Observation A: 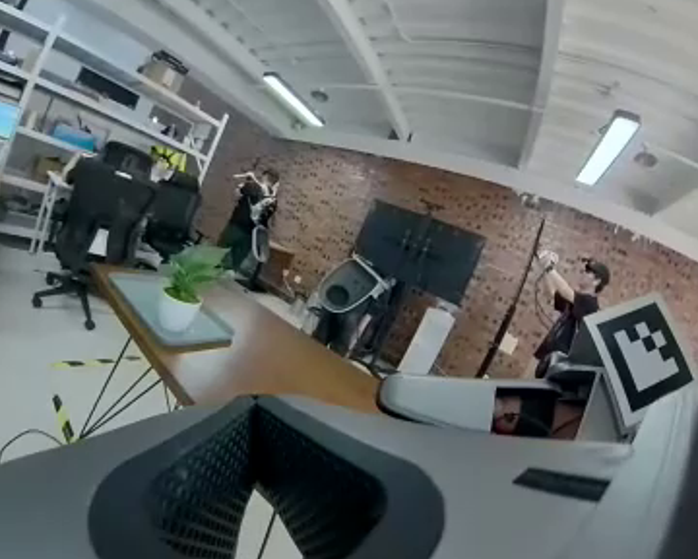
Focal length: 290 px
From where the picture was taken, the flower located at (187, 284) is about 0.6 m away.
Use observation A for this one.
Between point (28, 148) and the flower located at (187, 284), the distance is 2.8 m.
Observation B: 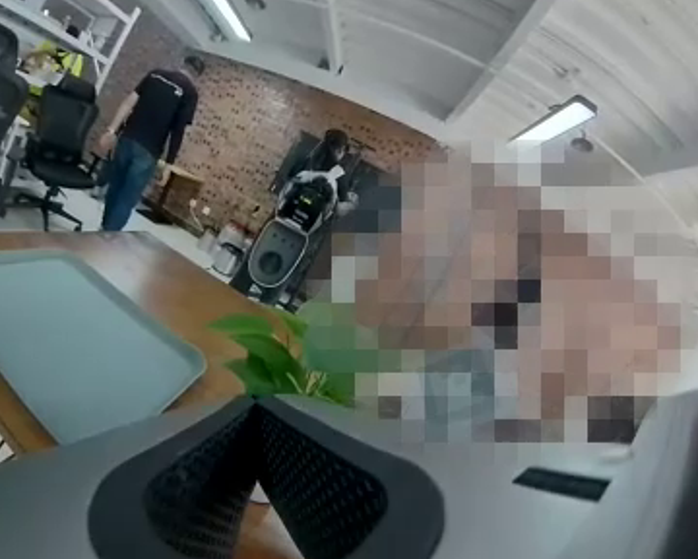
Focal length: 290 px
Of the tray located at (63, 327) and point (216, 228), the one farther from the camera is point (216, 228).
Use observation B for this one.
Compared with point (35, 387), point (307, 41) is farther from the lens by 2.8 m.
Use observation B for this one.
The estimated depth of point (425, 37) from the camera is 1.9 m.
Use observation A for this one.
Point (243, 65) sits 2.8 m from the camera.
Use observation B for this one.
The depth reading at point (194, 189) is 3.4 m.
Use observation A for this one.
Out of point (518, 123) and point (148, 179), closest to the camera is point (148, 179).
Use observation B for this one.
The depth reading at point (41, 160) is 1.2 m.
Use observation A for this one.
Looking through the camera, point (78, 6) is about 1.4 m away.
